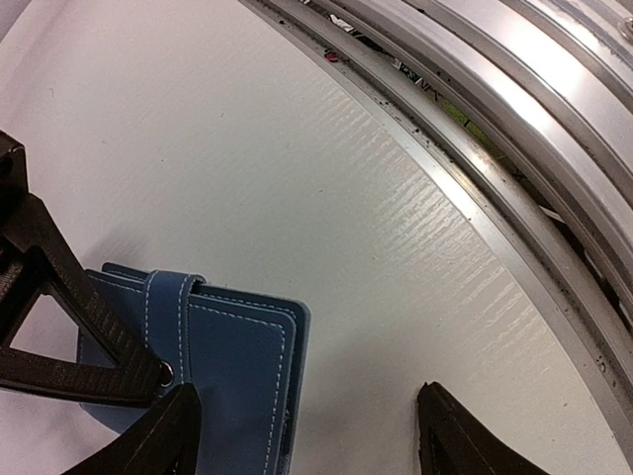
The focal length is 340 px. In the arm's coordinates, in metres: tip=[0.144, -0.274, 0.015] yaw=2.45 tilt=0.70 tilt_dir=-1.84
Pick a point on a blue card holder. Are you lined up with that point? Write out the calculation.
Blue card holder: at (229, 341)
Going straight down, the gripper lands at: (321, 393)
Offset right in the picture ≈ -0.026 m
Offset up in the picture ≈ 0.019 m
Picture right, in the arm's axes = (cos(yaw), sin(yaw)) = (cos(2.45), sin(2.45)) = (-0.770, 0.638)
Picture up, in the arm's axes = (-sin(yaw), cos(yaw)) = (-0.638, -0.770)
Move = offset right * picture right + offset up * picture up = -0.026 * (-0.770, 0.638) + 0.019 * (-0.638, -0.770) = (0.008, -0.031) m
New position = tip + move = (0.144, -0.274) + (0.008, -0.031) = (0.152, -0.305) m
Distance to move = sqrt(0.008^2 + (-0.031)^2) = 0.032 m
Lined up (within 0.02 m)? 0.032 >= 0.02, so no
